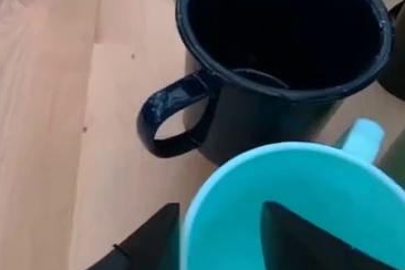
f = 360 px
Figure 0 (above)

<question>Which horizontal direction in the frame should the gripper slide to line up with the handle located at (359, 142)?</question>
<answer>Right.</answer>
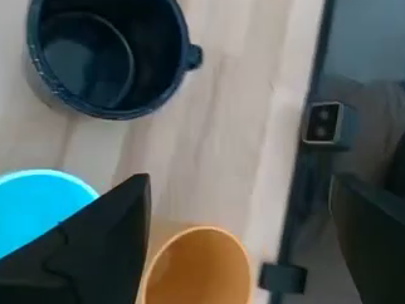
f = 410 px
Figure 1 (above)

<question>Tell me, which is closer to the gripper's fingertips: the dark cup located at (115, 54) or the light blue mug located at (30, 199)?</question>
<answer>The light blue mug.</answer>
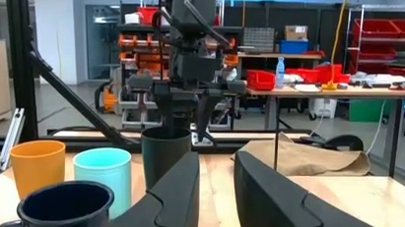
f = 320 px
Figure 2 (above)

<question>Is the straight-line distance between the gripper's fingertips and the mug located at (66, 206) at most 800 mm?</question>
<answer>Yes.</answer>
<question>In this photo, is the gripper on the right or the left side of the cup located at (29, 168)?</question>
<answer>Right.</answer>
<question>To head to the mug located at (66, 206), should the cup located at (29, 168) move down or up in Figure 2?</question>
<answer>Down.</answer>
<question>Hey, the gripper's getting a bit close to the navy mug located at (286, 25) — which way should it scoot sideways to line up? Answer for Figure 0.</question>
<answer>Right.</answer>
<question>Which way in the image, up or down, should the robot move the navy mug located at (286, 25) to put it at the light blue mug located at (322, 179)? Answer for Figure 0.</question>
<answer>Down.</answer>
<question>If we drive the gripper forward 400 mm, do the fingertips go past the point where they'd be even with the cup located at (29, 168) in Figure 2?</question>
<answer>Yes.</answer>
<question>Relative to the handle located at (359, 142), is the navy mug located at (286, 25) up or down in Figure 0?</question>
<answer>Up.</answer>
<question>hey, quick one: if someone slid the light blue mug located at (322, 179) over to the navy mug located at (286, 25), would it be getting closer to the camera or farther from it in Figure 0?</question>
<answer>Farther.</answer>
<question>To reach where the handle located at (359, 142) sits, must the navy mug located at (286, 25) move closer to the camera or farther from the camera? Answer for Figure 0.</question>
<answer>Closer.</answer>
